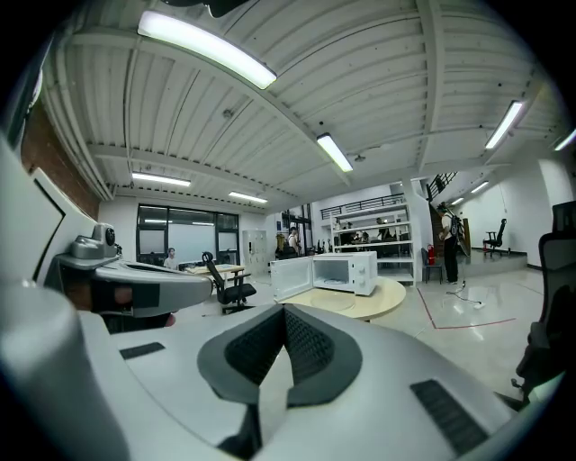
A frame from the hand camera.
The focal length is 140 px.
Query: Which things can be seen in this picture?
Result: In view are a gripper, a white microwave, a round table, office chairs, shelves, ceiling lights and some people.
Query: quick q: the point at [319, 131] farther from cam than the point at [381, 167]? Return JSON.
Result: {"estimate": false}
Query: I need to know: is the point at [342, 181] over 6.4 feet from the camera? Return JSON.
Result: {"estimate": true}
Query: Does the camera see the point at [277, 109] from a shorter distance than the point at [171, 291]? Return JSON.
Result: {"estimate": false}
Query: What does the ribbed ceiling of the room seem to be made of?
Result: Corrugated metal, painted white
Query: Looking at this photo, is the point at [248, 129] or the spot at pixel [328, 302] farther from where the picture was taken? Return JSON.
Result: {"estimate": "point at [248, 129]"}
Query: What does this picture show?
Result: It is a wide fisheye view over a gripper of a bright indoor workspace, with an open white microwave on a round table and people, chairs and shelves in the background.
